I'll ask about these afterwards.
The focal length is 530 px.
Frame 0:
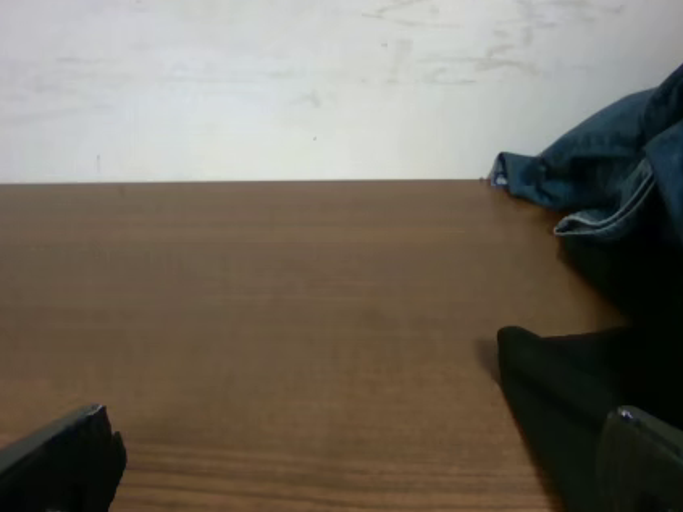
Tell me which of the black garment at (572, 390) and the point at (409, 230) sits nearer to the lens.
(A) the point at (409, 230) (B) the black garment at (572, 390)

(B) the black garment at (572, 390)

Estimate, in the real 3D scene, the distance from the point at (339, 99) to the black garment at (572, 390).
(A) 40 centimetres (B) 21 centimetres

(A) 40 centimetres

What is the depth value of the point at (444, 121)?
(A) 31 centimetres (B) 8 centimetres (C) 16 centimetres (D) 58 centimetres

(D) 58 centimetres

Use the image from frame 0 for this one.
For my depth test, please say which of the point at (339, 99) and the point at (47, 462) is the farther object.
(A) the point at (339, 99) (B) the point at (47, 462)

(A) the point at (339, 99)

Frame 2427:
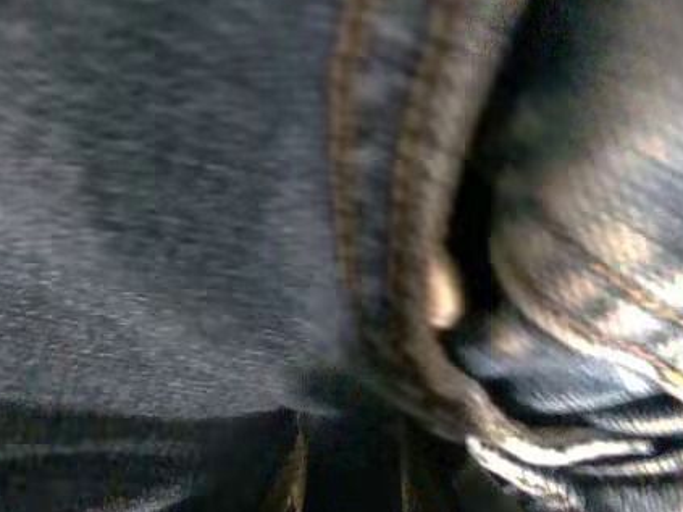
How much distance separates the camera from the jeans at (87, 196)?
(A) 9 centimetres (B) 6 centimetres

(A) 9 centimetres

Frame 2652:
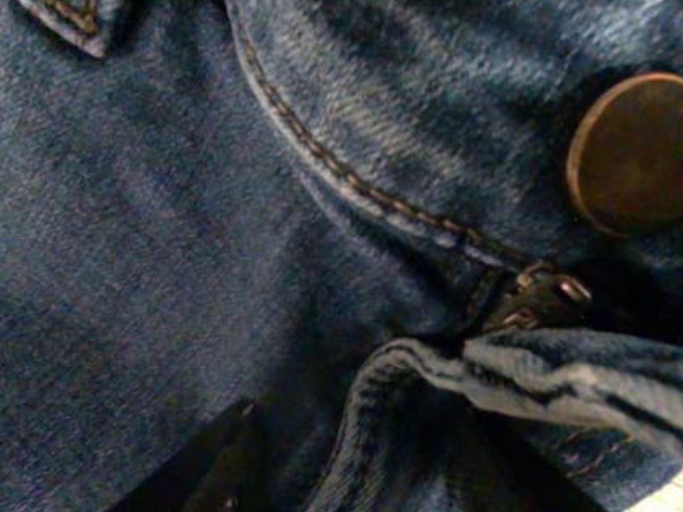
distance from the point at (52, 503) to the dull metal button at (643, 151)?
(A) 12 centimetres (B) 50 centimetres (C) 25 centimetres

(A) 12 centimetres

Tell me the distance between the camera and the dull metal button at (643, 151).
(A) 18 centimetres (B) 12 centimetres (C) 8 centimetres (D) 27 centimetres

(C) 8 centimetres

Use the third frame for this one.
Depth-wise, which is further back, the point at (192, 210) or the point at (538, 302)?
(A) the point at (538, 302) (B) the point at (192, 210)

(B) the point at (192, 210)

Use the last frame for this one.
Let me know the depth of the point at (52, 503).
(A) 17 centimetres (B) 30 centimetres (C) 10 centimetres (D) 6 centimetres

(C) 10 centimetres

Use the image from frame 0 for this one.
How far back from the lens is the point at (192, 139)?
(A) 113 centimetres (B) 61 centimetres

(B) 61 centimetres

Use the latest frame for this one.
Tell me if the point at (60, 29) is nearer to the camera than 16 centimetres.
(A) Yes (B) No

(A) Yes

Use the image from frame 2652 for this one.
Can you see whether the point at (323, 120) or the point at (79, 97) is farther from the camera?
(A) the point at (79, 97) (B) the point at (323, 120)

(A) the point at (79, 97)

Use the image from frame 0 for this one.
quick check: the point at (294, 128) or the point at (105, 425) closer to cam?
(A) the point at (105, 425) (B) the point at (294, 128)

(A) the point at (105, 425)

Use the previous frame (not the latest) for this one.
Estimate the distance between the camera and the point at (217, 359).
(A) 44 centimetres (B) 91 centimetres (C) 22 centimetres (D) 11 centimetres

(D) 11 centimetres

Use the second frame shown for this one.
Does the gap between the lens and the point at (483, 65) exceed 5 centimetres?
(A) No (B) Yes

(B) Yes

